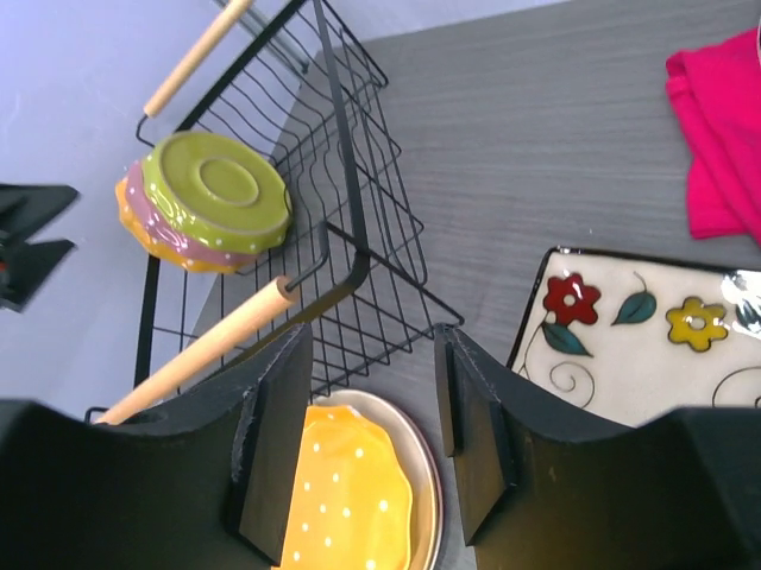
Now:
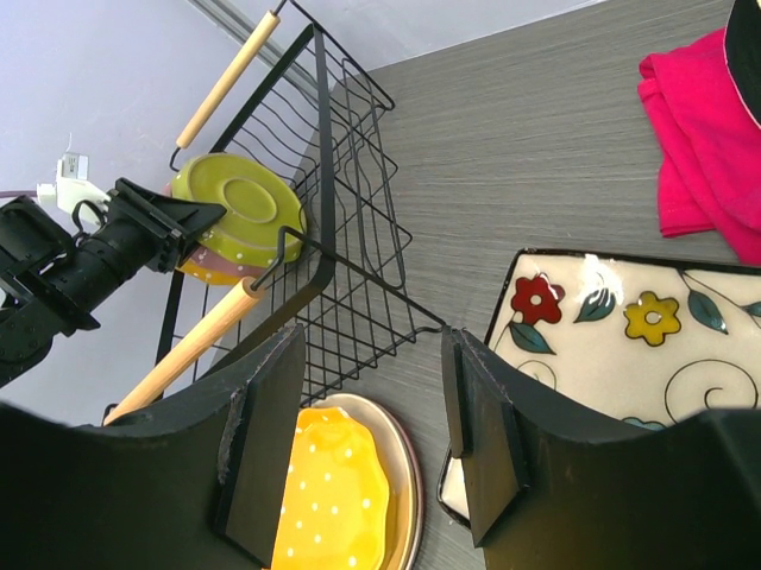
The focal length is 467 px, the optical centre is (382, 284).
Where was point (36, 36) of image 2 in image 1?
out of view
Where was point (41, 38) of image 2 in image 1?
out of view
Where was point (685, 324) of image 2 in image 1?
[732, 331]
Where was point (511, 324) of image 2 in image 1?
[544, 324]
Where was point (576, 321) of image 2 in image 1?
[613, 323]
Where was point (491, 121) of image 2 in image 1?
[500, 107]
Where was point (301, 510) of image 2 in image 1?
[307, 512]
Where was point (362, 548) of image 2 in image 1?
[381, 550]
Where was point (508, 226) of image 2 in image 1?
[523, 219]
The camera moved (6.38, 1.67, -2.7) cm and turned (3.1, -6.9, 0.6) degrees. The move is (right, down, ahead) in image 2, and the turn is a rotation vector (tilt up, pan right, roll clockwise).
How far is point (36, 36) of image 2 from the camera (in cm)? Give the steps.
In image 1: out of view, so can't triangulate
Estimated depth: about 59.6 cm
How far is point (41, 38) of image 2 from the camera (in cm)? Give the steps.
In image 1: out of view, so can't triangulate
Estimated depth: about 60.0 cm
